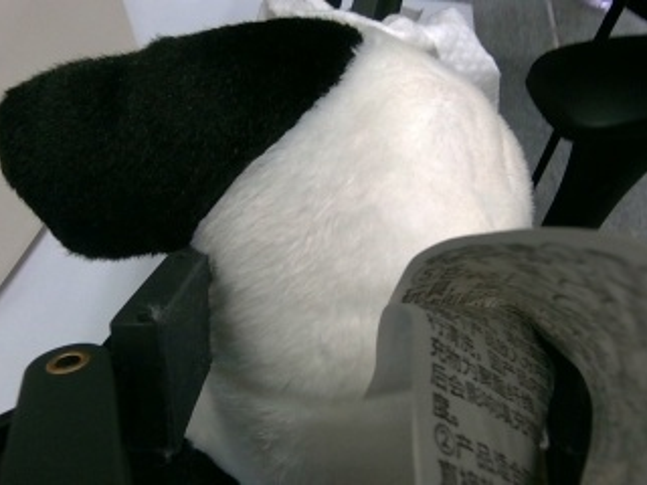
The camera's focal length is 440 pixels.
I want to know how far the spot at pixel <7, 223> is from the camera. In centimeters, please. about 25.2 cm
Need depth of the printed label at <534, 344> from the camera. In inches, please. about 3.3 in
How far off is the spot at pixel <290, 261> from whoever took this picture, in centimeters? about 9.8 cm
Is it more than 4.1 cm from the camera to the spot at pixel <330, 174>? yes
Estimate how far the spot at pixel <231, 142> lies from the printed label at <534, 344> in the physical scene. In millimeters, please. about 73 mm
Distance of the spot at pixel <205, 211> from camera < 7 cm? no
